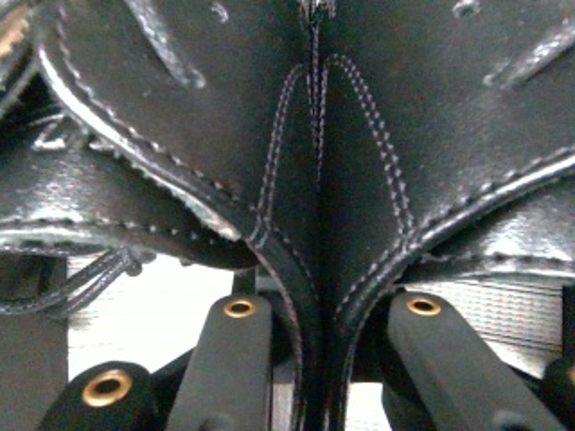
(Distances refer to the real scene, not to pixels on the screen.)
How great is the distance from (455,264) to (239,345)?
36 millimetres

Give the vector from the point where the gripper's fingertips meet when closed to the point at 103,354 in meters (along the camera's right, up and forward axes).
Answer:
(-0.135, -0.089, 0.156)

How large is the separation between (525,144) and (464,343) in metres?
0.033

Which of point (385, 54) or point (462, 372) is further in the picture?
point (385, 54)

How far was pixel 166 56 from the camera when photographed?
6.7cm

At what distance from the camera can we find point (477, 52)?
0.222ft

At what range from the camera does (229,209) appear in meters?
0.063

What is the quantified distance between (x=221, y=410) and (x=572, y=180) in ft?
0.193

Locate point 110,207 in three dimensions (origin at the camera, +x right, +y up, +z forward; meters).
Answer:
(-0.026, 0.001, 0.056)

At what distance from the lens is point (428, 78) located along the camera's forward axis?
7.2 centimetres

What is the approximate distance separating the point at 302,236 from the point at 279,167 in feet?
0.046

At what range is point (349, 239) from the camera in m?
0.073

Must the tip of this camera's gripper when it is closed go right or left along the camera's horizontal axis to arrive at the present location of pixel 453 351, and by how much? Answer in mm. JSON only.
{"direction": "right", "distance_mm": 21}

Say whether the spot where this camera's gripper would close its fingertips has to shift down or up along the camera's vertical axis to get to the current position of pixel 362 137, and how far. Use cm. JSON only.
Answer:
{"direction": "up", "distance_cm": 2.4}

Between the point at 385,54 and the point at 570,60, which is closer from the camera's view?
the point at 570,60

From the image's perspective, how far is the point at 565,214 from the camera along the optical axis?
2.17 inches

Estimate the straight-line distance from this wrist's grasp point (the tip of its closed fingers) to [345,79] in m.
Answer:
0.046

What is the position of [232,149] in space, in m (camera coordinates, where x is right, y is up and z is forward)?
(-0.010, 0.011, 0.068)

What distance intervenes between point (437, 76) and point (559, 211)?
0.031 metres

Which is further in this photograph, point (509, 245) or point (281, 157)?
point (281, 157)

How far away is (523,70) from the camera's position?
0.062 meters

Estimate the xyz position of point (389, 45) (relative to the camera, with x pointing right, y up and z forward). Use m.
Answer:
(0.021, 0.036, 0.082)

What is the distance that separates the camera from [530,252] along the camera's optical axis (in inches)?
2.12

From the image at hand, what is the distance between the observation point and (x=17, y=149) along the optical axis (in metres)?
0.059
